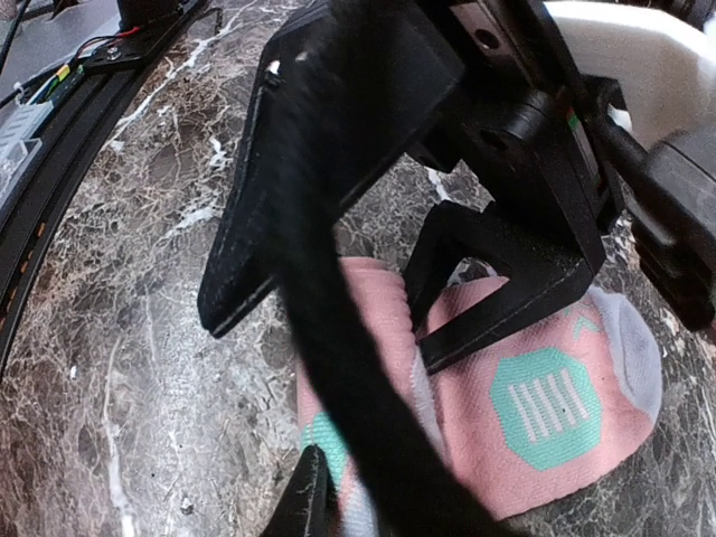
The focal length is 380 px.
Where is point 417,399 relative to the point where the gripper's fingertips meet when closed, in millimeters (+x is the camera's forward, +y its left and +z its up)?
(5, -19, 16)

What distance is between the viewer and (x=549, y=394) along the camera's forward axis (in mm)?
119

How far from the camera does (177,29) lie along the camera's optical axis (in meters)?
0.300

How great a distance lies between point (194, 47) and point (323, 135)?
1.015ft

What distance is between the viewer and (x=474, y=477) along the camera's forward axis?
10.7 cm

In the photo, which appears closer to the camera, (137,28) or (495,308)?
(495,308)

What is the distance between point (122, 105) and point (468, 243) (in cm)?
25.2

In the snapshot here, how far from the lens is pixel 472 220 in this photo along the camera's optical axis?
0.412 ft

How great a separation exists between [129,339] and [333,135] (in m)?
0.124

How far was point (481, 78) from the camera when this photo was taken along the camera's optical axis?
7.5cm

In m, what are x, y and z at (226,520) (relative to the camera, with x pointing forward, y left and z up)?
(0.103, 0.040, -0.082)

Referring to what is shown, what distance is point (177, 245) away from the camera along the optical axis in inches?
6.37

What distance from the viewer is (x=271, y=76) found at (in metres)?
0.088

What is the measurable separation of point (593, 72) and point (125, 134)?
0.806 ft

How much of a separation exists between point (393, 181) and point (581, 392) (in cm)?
13.3

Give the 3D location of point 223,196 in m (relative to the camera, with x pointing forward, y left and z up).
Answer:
(0.180, 0.061, 0.036)

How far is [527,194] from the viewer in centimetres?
9.1

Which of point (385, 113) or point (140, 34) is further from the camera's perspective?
point (140, 34)

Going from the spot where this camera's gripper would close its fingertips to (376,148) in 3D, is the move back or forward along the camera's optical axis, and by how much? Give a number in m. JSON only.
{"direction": "back", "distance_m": 0.033}

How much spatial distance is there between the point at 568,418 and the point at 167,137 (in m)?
0.248

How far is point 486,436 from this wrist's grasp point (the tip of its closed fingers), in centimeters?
5.0

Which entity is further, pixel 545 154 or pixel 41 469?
pixel 41 469

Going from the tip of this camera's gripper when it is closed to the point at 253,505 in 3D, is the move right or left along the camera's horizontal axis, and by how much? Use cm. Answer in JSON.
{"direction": "left", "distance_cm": 3.1}

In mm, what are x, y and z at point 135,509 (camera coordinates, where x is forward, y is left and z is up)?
(100, 73, -83)

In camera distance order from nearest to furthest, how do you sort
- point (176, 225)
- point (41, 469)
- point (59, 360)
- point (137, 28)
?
point (41, 469) → point (59, 360) → point (176, 225) → point (137, 28)

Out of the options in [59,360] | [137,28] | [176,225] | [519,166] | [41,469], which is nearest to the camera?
[519,166]

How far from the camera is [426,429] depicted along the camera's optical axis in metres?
0.098
